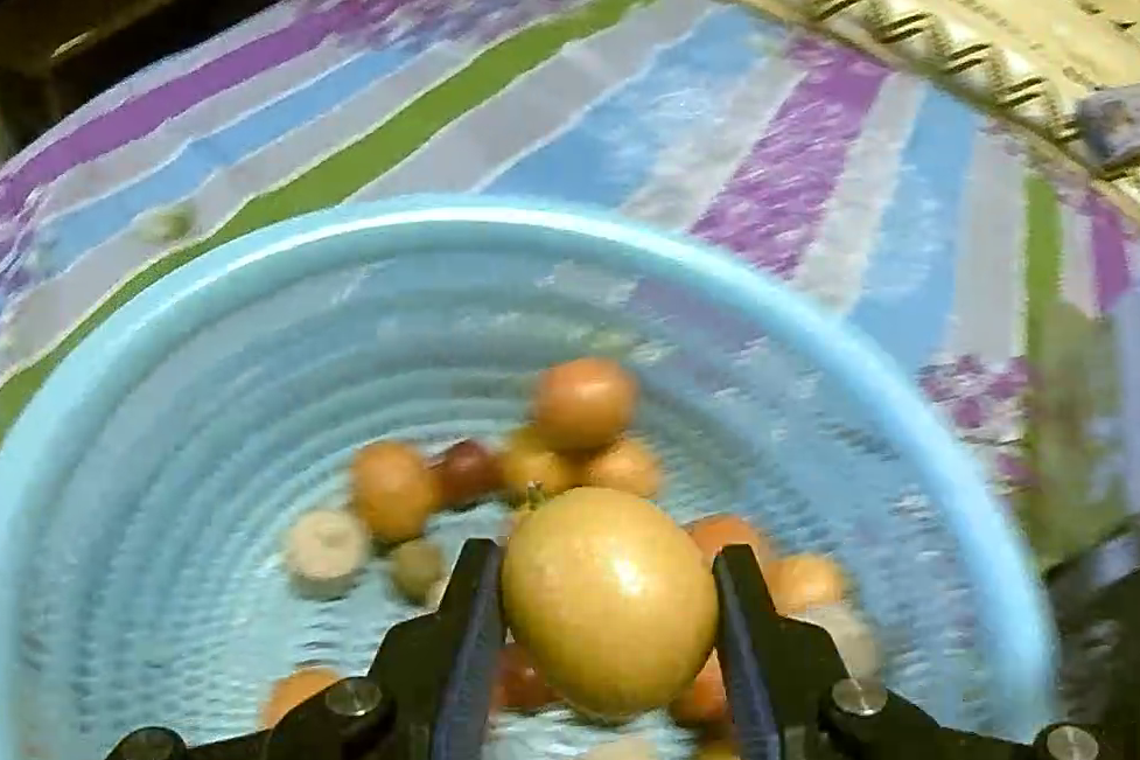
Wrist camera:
<question>Getting the light blue basket @ <152, 351> to the large yellow-orange fruit @ <607, 594> means moving it which way on screen, right or left?</question>
<answer>right</answer>
<question>To end up at the large yellow-orange fruit @ <607, 594>, does the light blue basket @ <152, 351> have to move farther from the camera or closer to it?</question>
<answer>closer</answer>
<question>Which direction in the image, down or up, should the large yellow-orange fruit @ <607, 594> be moved toward the light blue basket @ <152, 351>?</question>
<answer>up</answer>
<question>Is the large yellow-orange fruit @ <607, 594> narrow enough for gripper fingers that max out at 7 centimeters?</question>
<answer>Yes</answer>
